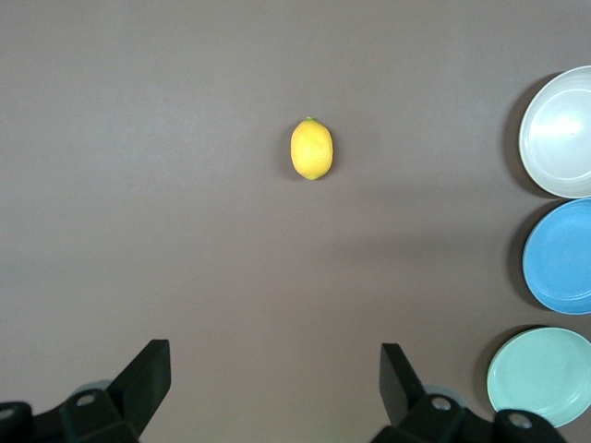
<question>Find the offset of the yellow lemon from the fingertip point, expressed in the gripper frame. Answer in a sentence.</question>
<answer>I can touch the yellow lemon with my fingertips by moving 1.1 inches right, 5.5 inches up and 14.2 inches forward.</answer>
